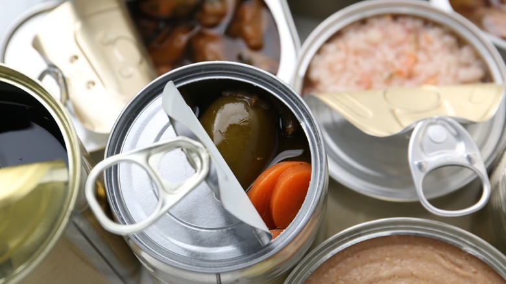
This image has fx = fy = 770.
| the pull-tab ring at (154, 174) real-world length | 3.8 centimeters |
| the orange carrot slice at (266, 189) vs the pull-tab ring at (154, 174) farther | the orange carrot slice |
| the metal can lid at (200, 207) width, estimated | 7.5 centimeters |
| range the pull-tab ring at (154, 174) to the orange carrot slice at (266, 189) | 6.2 centimeters |
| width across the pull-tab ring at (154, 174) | 2.1 centimeters |
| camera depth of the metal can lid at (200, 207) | 26.7 centimeters |
